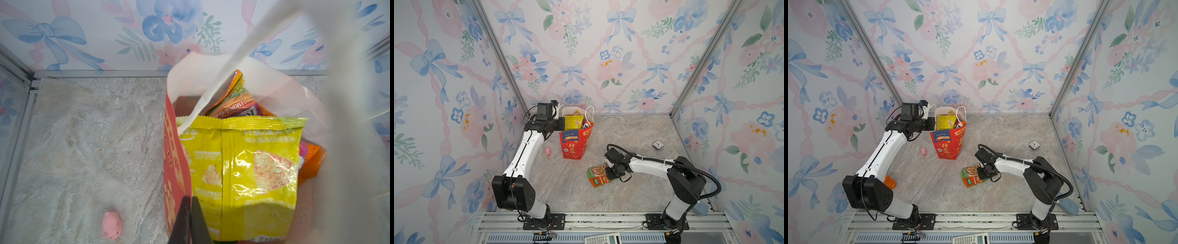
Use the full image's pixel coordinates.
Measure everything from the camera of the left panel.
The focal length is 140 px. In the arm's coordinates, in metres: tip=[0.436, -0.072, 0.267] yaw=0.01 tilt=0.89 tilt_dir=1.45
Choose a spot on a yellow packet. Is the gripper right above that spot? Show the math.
Yellow packet: at (243, 168)
Going straight down, the gripper lands at: (173, 193)
Error right in the picture ~ 0.052 m
Error up in the picture ~ 0.024 m
Picture right, in the arm's axes = (cos(yaw), sin(yaw)) = (cos(0.01), sin(0.01)) = (1.000, 0.010)
Picture up, in the arm's axes = (-sin(yaw), cos(yaw)) = (-0.010, 1.000)
Move = error right * picture right + error up * picture up = 0.052 * (1.000, 0.010) + 0.024 * (-0.010, 1.000) = (0.052, 0.025) m
Target = tip + move = (0.436, -0.072) + (0.052, 0.025) = (0.488, -0.047) m
Length of the move = sqrt(0.052**2 + 0.025**2) = 0.058 m
Lined up (within 0.02 m)? 0.058 >= 0.02, so no
